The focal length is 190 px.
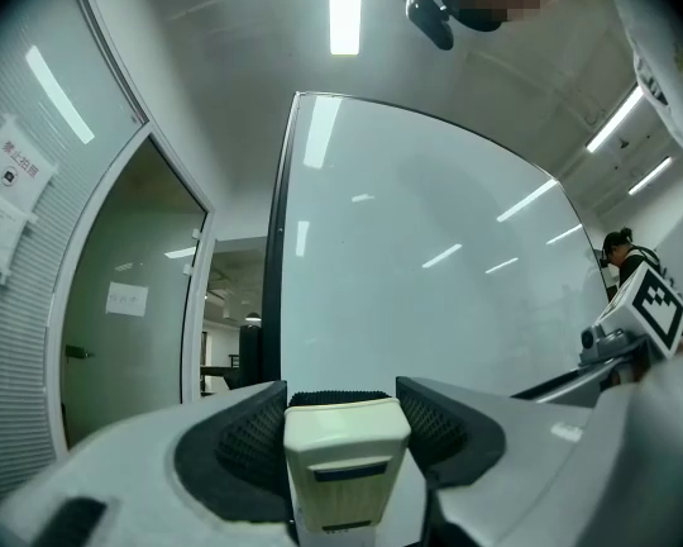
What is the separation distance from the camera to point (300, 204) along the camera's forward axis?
0.24 m

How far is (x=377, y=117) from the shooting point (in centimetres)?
38.1

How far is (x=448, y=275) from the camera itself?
0.793ft

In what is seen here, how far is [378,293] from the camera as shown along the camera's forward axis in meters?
0.22

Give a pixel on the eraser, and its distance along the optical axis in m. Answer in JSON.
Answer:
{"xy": [345, 456], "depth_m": 0.050}

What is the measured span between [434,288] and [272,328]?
0.651ft

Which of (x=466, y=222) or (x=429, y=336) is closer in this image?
(x=429, y=336)

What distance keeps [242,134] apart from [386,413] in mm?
2392

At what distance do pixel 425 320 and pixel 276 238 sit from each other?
0.20 metres

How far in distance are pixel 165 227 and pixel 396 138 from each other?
1516 mm

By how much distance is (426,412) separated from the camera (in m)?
0.06

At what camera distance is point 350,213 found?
25.2 centimetres

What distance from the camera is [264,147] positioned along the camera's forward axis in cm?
178.1

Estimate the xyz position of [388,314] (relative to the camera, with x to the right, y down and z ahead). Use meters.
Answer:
(0.054, 0.046, 0.208)

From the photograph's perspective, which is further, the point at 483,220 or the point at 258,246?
the point at 258,246

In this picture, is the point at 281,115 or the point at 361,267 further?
the point at 281,115

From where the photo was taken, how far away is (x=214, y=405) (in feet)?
0.17

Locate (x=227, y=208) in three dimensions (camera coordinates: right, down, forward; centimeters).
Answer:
(-113.5, -67.0, 170.4)
